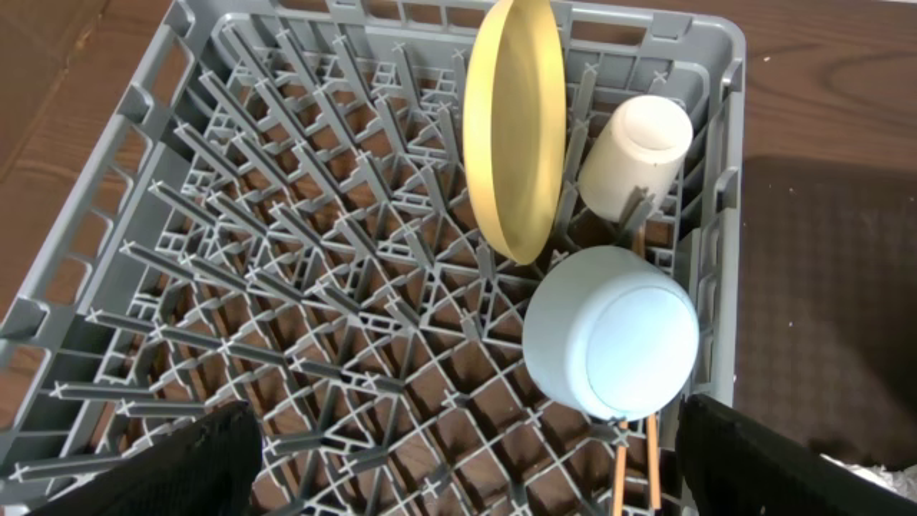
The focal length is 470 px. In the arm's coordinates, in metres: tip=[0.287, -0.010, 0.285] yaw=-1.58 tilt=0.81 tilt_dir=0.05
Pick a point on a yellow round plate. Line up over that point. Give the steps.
Yellow round plate: at (513, 121)
Going straight down, the gripper lands at: (480, 426)
Offset right in the image ~ 0.026 m
Offset up in the image ~ 0.211 m
Image right, in the arm's axes = (cos(yaw), sin(yaw)) = (cos(-1.58), sin(-1.58)) = (-0.009, -1.000)
Image up, in the arm's axes = (-sin(yaw), cos(yaw)) = (1.000, -0.009)
Move = offset right * image right + offset up * image up = 0.026 * (-0.009, -1.000) + 0.211 * (1.000, -0.009) = (0.211, -0.028) m
New position = tip + move = (0.287, -0.010) + (0.211, -0.028) = (0.498, -0.038) m
Length of the move = sqrt(0.211**2 + (-0.028)**2) = 0.213 m
Lined up already (within 0.02 m)? 0.213 >= 0.02, so no
